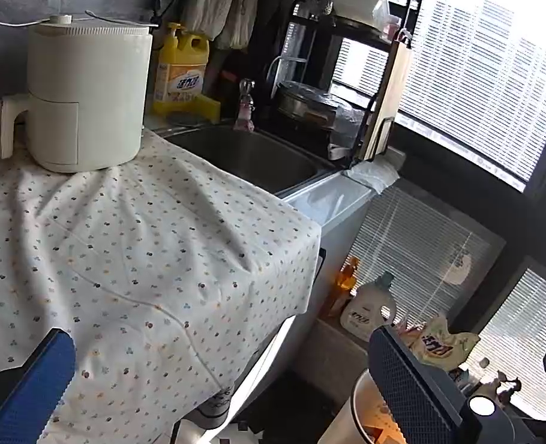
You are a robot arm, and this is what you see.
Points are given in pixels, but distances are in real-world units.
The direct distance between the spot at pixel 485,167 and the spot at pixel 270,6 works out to 761 millimetres.
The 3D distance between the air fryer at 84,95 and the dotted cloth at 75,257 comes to 260 millimetres.
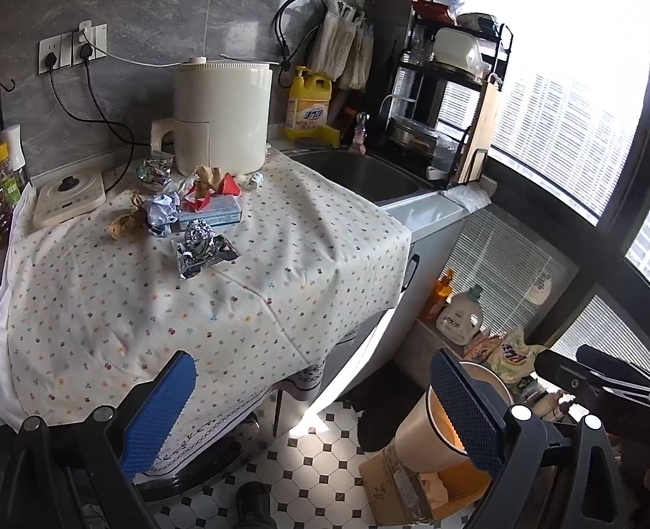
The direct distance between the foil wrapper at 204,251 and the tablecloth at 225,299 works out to 79 millimetres.
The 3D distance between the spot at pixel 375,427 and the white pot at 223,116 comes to 1230 millimetres.
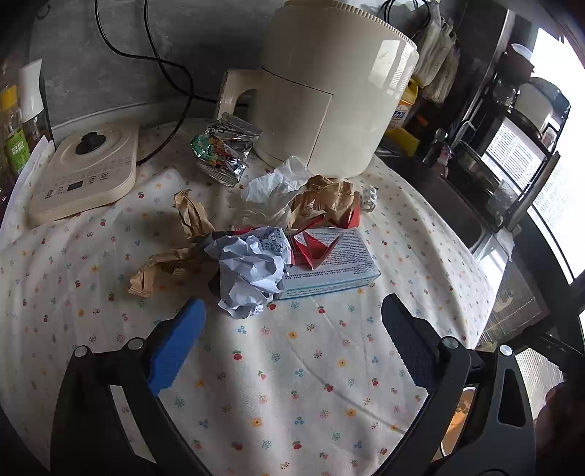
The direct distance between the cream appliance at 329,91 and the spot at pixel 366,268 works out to 202 millimetres.
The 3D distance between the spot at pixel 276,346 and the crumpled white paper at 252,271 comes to 81 millimetres.
